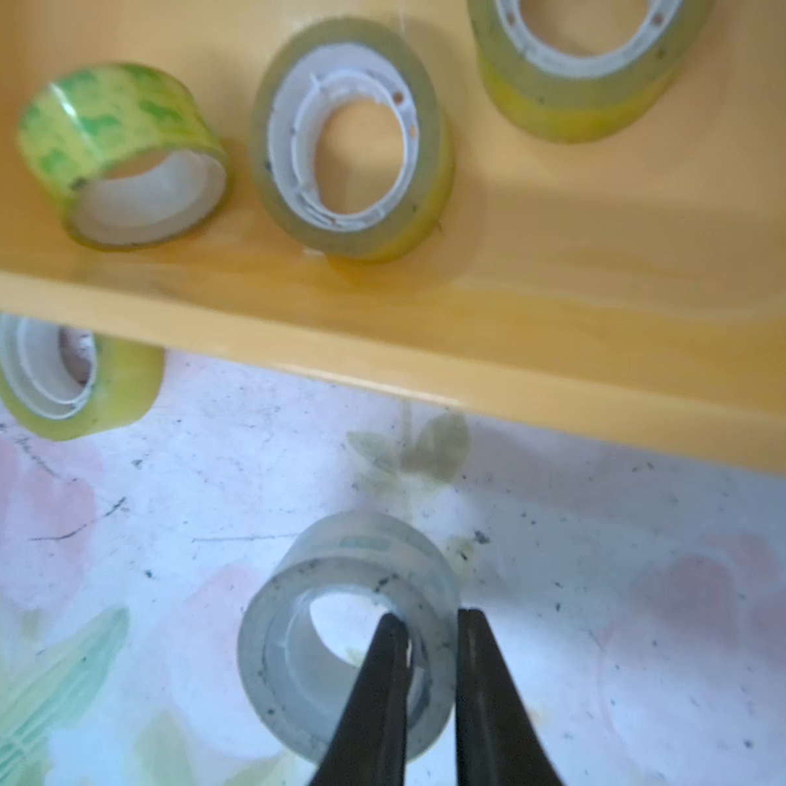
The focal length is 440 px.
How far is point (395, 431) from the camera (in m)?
0.12
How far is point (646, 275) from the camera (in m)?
0.10
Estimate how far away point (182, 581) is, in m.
0.15
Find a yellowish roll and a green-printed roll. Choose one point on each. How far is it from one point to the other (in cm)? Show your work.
Yellowish roll: at (570, 99), depth ≈ 8.7 cm
Green-printed roll: at (116, 121), depth ≈ 9.0 cm
Offset in the image plane ≈ 9.2 cm
Depth offset = 9.0 - 8.7 = 0.3 cm
Total distance = √(offset in the image plane² + depth offset²) = √(9.2² + 0.3²) = 9.2 cm
